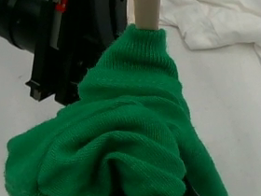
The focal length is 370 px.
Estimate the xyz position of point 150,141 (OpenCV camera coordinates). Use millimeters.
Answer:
(6, 12, 99)

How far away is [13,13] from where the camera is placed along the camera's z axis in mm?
294

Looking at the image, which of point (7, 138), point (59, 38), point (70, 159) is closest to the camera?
point (70, 159)

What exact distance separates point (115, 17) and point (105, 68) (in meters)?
0.19

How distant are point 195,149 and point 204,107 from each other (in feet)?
1.44

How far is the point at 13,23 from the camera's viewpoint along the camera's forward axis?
29.6 cm

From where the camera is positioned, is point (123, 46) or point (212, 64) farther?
point (212, 64)

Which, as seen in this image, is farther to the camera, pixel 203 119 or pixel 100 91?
pixel 203 119

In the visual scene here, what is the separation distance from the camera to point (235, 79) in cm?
56.7

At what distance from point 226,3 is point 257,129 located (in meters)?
0.22

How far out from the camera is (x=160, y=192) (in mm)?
93

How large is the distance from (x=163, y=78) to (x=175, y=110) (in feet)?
0.03

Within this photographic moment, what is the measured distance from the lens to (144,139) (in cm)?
9.8

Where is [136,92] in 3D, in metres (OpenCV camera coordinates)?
(0.002, -0.001, 0.109)

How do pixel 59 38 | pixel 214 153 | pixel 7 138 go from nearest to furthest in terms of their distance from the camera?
pixel 59 38, pixel 214 153, pixel 7 138

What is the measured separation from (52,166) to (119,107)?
0.078 ft

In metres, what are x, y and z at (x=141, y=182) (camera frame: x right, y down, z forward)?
(0.003, 0.022, 0.094)

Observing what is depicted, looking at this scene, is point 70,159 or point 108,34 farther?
point 108,34

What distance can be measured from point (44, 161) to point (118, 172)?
0.02 meters

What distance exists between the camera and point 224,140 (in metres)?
0.52

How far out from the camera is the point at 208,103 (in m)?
0.55

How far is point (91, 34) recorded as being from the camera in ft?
0.89

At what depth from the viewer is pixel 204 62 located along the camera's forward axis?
0.59 meters
